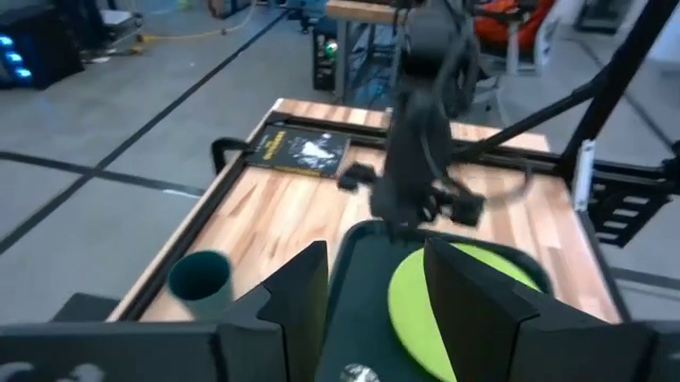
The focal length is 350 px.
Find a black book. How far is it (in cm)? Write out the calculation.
Location: (293, 150)
Opposite edges: (257, 145), (343, 157)
Size in the image = sqrt((343 - 257)^2 + (157 - 145)^2) = 87 px
Physical size ≈ 20.8 cm
Depth = focal length * physical size / size in the image = 350 * 20.8 / 87 = 83.7 cm
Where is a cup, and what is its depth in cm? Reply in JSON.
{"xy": [199, 277], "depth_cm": 48.5}
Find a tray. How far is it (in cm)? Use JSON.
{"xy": [362, 343], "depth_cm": 49.2}
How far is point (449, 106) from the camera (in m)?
0.32
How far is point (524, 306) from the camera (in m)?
0.06
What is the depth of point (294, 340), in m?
0.06
